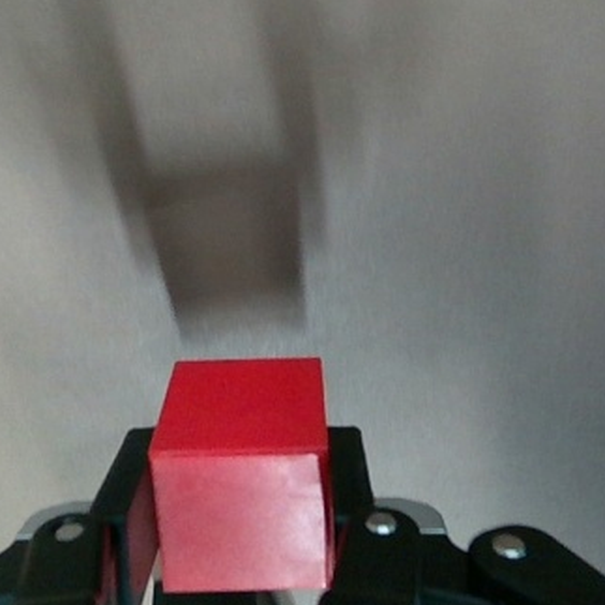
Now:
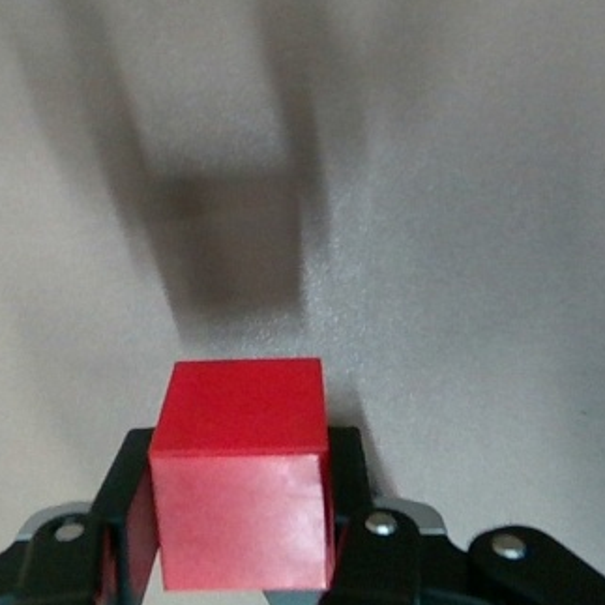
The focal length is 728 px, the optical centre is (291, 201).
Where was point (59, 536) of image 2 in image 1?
on the gripper
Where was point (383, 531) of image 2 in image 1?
on the gripper
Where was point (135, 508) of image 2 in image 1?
on the gripper
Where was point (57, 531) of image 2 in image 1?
on the gripper
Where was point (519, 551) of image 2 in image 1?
on the gripper
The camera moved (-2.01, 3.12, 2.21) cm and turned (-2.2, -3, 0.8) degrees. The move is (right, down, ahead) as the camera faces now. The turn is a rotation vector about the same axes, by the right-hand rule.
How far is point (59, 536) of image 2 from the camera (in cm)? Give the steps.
Same point in image 1: it moves with the camera, so can't triangulate
Estimated depth ≈ 11.4 cm
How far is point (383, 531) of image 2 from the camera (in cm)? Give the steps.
Same point in image 1: it moves with the camera, so can't triangulate
Estimated depth ≈ 11.4 cm
